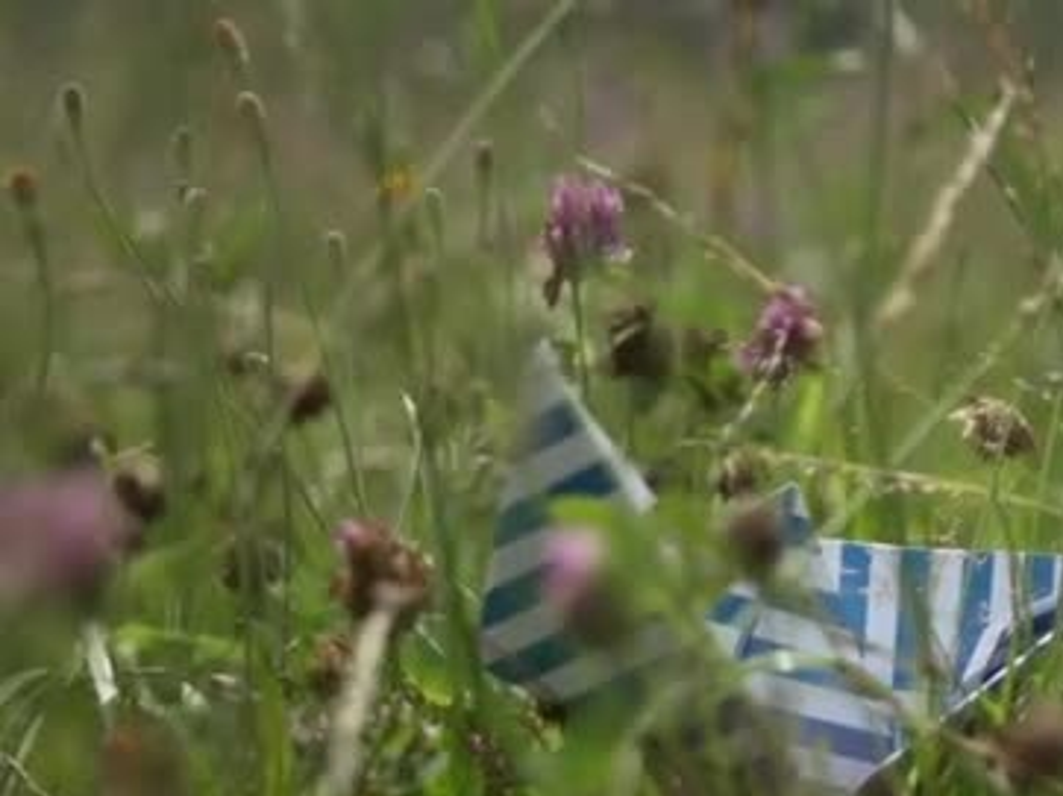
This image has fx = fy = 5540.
Question: Depth to the blue striped paper boat, please. (Unit: m) Roughly is fine. Reply in plain English.
Answer: I'd estimate 1.2 m.

